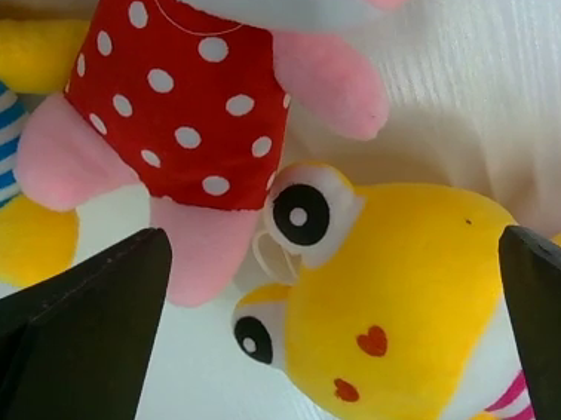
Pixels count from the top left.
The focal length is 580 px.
Input: After a vertical flip of this frame, where would the red-striped yellow toy seen at x=395, y=318 appear: right or left?
Output: Right
Input: If the red-striped yellow toy seen at x=395, y=318 tows the pink dotted toy seen at x=180, y=95 behind it, which way is the pair heading in the image, right or left?
Output: Right
Input: If you rotated this photo by 180 degrees, would the red-striped yellow toy seen at x=395, y=318 be the lower of the two, compared with the pink dotted toy seen at x=180, y=95?
Output: No
